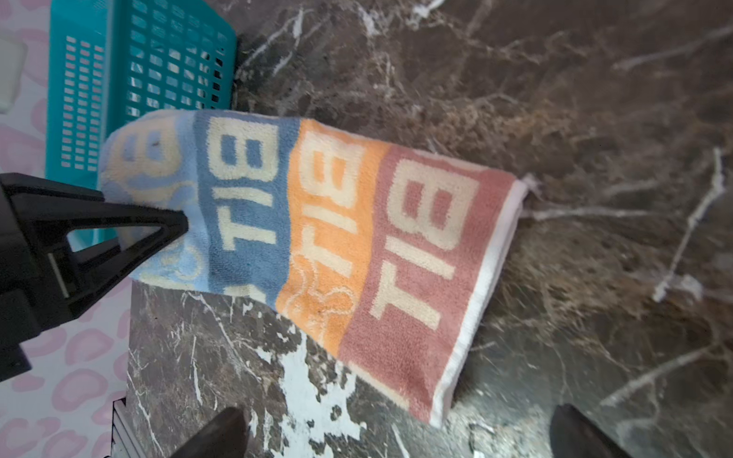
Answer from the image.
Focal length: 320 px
camera to the spot at pixel [651, 393] distance pls
Reply in plain English.
Answer:
11cm.
camera to the spot at pixel [538, 282] distance pls
Reply in plain English.
Answer:
14cm.
camera to the spot at pixel [148, 261] distance pls
Reply in plain English.
Answer:
24cm.
